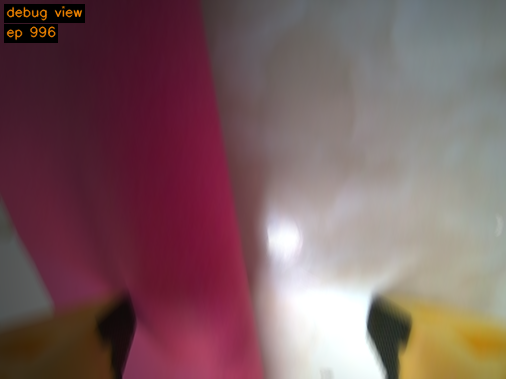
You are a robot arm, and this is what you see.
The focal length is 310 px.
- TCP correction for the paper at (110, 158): left by 37 mm and up by 46 mm
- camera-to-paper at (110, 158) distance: 80 mm
